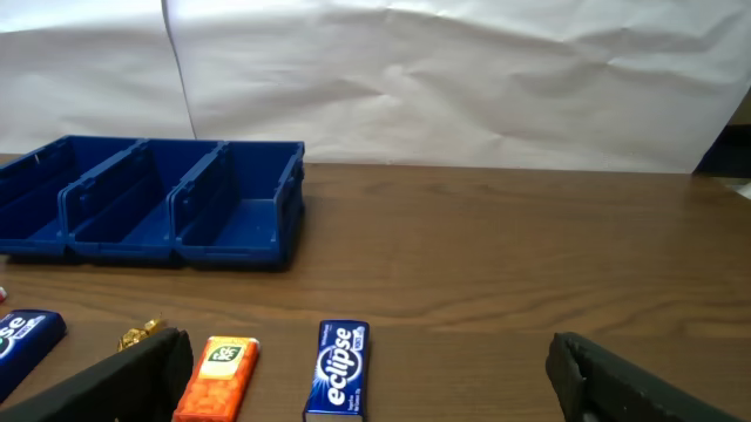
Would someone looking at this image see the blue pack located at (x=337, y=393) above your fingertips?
No.
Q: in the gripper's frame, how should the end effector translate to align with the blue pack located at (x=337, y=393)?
Move 1.0 inches to the left and 5.4 inches down to align with the blue pack located at (x=337, y=393).
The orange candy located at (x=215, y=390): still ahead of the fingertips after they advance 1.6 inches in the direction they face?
Yes
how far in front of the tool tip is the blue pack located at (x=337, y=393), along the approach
I'd say 3.3 inches.
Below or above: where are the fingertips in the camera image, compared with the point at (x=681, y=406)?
In the camera image, the fingertips are above the point at (x=681, y=406).
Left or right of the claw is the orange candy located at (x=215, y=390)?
Left, that's it.
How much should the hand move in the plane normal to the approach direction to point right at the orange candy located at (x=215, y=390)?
In the gripper frame, pointing the fingers straight at the orange candy located at (x=215, y=390) calls for a shift of 4.1 inches to the left and 5.7 inches down.
